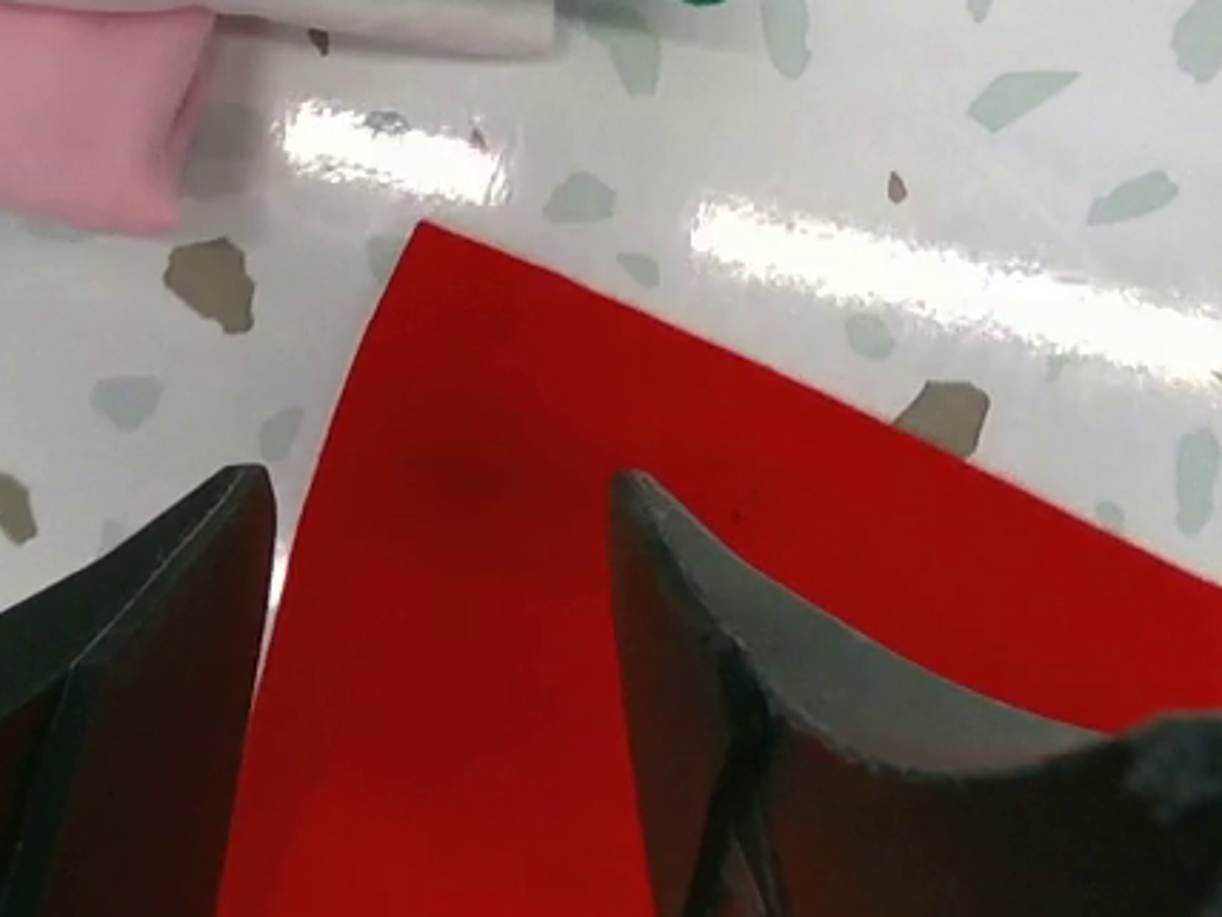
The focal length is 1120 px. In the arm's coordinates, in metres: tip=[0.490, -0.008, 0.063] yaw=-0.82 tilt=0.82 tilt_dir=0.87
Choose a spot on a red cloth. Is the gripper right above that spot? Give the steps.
Red cloth: pixel (438, 818)
Going straight down, the gripper lands at: (482, 436)
Error right in the picture ≈ -0.008 m
Error up in the picture ≈ -0.068 m
Picture right, in the arm's axes = (cos(yaw), sin(yaw)) = (cos(-0.82), sin(-0.82)) = (0.682, -0.731)
Picture up, in the arm's axes = (-sin(yaw), cos(yaw)) = (0.731, 0.682)
Move = error right × picture right + error up × picture up = -0.008 × (0.682, -0.731) + (-0.068) × (0.731, 0.682) = (-0.055, -0.041) m
Goal = tip + move = (0.490, -0.008) + (-0.055, -0.041) = (0.435, -0.049) m
Distance to move = √((-0.055)² + (-0.041)²) = 0.069 m
Lined up (within 0.02 m)? 0.069 ≥ 0.02, so no
